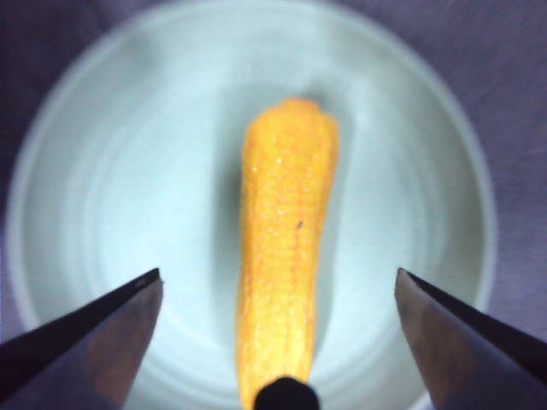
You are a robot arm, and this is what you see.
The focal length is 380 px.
Prompt: What's the distance between the spot at pixel (34, 55) and the spot at pixel (216, 272)?
1. 207 mm
2. 138 mm
Response: 2. 138 mm

Prompt: For my depth test, please say which of the spot at pixel (220, 80) and the spot at pixel (281, 219) is the farther object.
1. the spot at pixel (281, 219)
2. the spot at pixel (220, 80)
Response: 2. the spot at pixel (220, 80)

Prompt: Find out if the spot at pixel (218, 237) is farther than 440 mm from the camera
1. Yes
2. No
Response: 2. No

Prompt: Can you tell how far the spot at pixel (140, 237) is from the camera?
1. 279 mm
2. 419 mm
3. 186 mm
4. 628 mm
Response: 3. 186 mm

